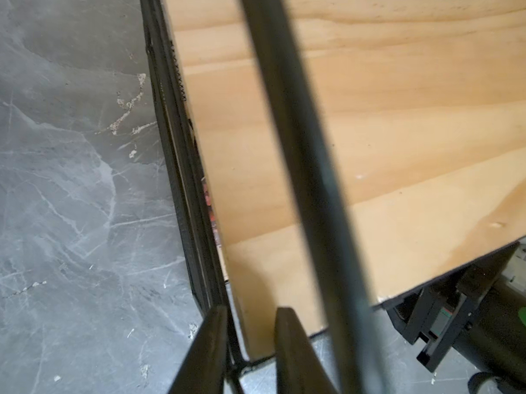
Is the bare top board at pixel <391, 86> on the gripper's right or left side?
Answer: right
would 31 mm of forward travel leave the gripper short of the bare top board at pixel <391, 86>
Yes or no?
Answer: Yes.
